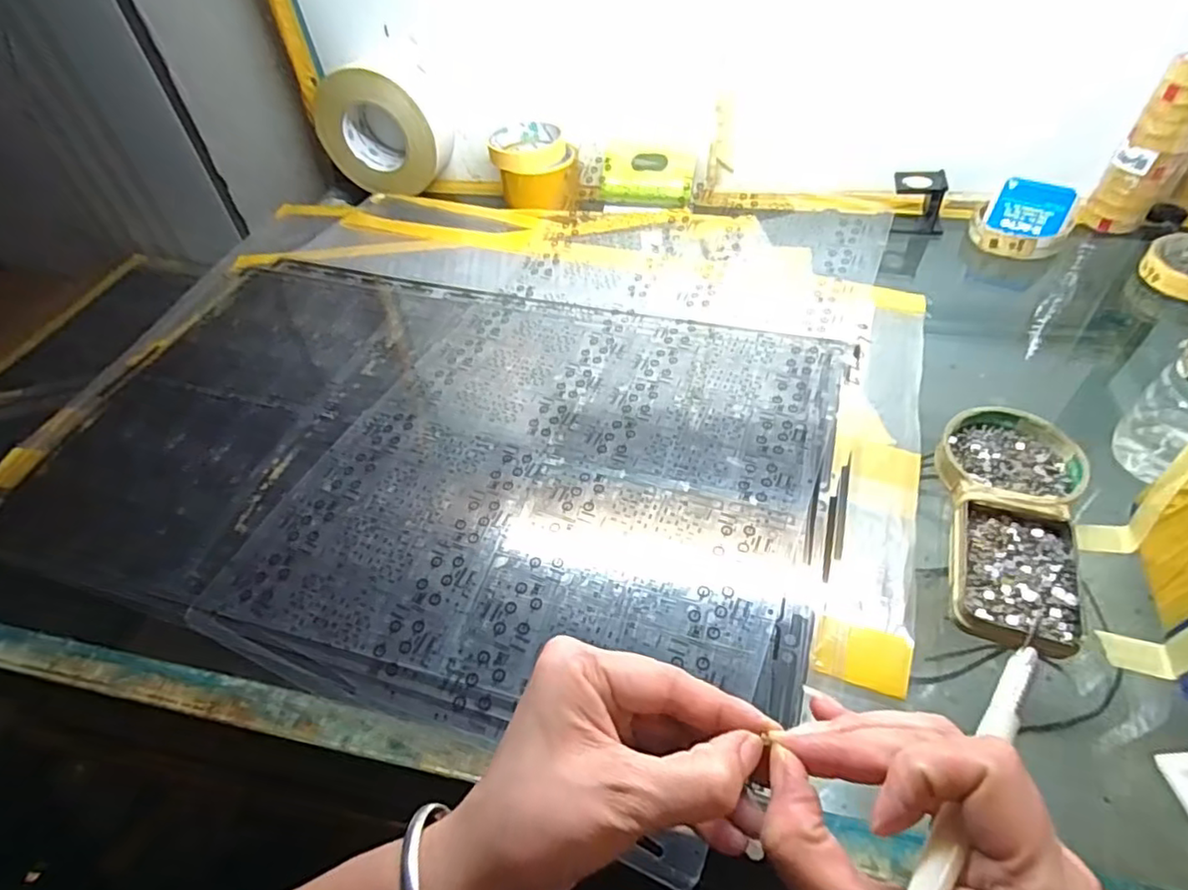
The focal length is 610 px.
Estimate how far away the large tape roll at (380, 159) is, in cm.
71.2
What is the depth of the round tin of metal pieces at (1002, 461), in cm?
41.1
